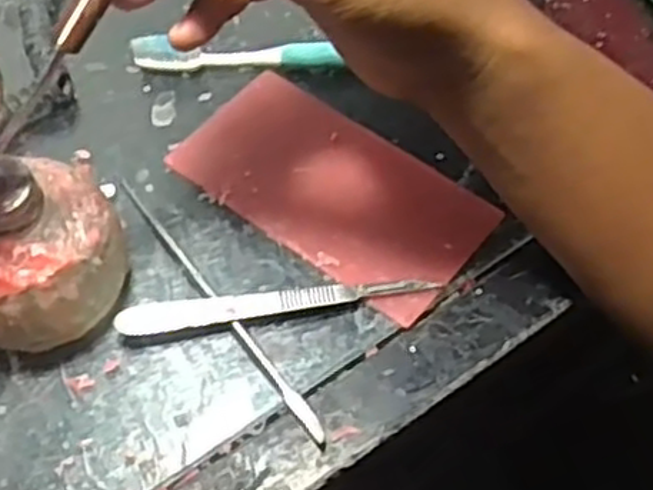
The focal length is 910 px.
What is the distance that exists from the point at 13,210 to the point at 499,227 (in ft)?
0.68

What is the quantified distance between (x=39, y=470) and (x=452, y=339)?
0.568 feet

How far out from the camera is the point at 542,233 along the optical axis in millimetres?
363

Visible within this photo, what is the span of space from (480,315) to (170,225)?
145 mm

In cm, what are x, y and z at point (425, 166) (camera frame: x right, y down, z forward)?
(4.7, -3.7, 43.0)

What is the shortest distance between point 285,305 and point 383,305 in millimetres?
42

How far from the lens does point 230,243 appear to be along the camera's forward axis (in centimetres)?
41.0

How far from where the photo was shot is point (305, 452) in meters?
0.36

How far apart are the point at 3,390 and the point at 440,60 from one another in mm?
218

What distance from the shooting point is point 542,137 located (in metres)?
0.33

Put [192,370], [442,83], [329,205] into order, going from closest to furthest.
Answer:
[442,83] → [192,370] → [329,205]

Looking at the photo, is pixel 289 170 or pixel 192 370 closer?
pixel 192 370

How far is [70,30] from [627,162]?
0.20 metres

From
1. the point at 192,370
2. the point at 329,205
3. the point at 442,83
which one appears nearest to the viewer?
the point at 442,83

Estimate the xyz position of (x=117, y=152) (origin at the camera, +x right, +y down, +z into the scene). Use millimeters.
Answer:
(-100, -45, 442)

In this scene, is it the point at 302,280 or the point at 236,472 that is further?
the point at 302,280

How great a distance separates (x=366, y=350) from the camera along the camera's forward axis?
38.3 cm

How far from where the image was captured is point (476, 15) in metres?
0.30

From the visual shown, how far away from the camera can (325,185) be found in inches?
16.73

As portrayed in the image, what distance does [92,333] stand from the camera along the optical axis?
38.5 cm

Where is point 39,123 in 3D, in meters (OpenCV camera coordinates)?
(-0.141, -0.060, 0.455)

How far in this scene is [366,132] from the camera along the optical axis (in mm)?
440

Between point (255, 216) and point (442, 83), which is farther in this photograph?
point (255, 216)
